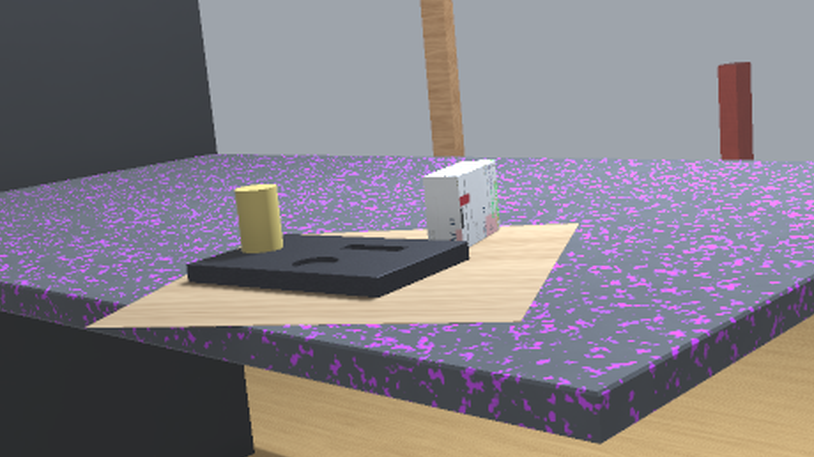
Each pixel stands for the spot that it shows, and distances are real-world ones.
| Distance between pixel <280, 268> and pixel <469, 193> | 19.6 cm |
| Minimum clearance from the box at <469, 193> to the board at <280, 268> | 2.3 cm |
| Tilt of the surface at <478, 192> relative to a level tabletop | 90° |
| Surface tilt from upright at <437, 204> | 0° |
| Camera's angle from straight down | 80° |
